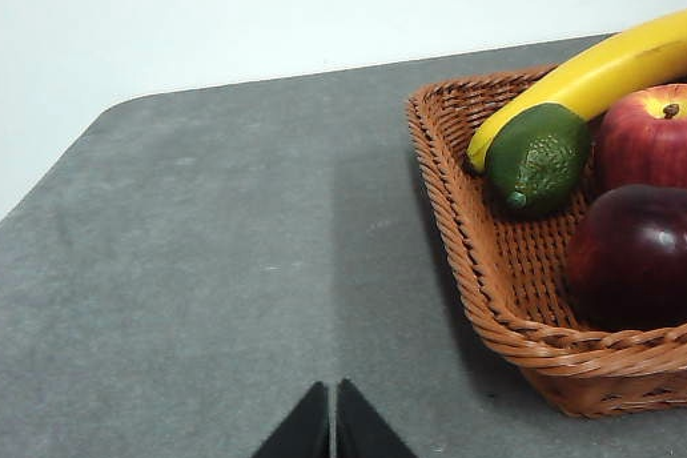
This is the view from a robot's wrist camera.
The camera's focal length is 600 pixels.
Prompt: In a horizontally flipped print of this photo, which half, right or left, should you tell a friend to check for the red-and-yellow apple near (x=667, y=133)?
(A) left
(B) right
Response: (A)

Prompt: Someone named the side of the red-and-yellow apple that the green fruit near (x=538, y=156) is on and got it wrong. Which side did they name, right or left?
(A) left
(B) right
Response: (B)

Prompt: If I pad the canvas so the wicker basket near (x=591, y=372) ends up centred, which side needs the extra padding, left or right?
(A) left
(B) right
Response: (B)

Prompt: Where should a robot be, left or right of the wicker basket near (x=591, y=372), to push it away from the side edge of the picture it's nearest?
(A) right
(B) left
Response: (A)

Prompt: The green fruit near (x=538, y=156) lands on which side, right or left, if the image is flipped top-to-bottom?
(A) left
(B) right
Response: (B)

